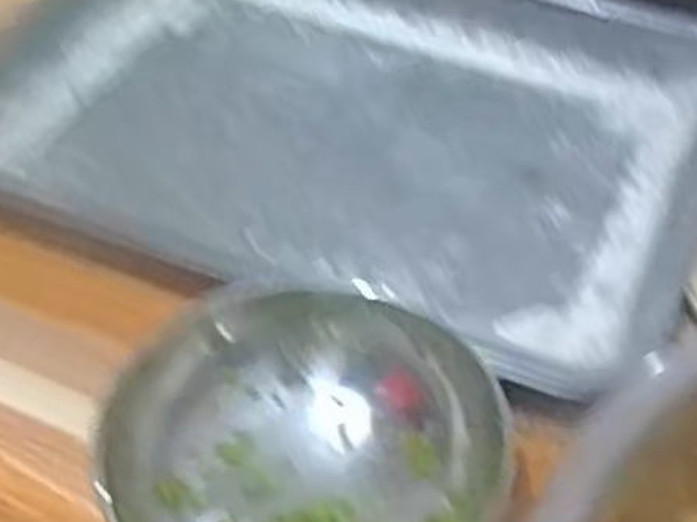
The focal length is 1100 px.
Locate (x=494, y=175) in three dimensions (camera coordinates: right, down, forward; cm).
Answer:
(8.2, -4.8, 61.9)

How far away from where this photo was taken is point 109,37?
2.258ft

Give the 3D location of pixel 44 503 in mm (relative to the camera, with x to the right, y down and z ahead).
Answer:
(-128, 103, 467)

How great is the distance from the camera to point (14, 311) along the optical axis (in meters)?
0.544

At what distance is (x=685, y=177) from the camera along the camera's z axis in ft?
1.986

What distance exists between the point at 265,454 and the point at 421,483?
0.071 m

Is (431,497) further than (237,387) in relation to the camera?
No

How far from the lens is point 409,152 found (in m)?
0.629

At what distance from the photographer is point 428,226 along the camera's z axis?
586 millimetres

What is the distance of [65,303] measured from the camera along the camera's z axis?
0.547 meters

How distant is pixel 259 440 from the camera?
0.467 m

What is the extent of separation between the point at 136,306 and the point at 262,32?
9.40 inches

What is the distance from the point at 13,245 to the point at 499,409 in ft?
0.924

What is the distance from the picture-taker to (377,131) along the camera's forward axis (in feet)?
2.094

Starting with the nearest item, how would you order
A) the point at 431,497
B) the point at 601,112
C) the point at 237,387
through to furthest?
the point at 431,497
the point at 237,387
the point at 601,112

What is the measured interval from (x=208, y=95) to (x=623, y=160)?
0.242m

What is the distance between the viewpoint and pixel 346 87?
0.664 meters

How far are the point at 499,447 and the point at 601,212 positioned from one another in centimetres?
21.9

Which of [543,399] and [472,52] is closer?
[543,399]

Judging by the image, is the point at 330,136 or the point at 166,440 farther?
the point at 330,136

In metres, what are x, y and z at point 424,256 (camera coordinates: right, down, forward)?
(0.040, -0.002, 0.569)

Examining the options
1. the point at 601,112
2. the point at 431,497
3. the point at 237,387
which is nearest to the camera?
the point at 431,497

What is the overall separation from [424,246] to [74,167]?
194 mm
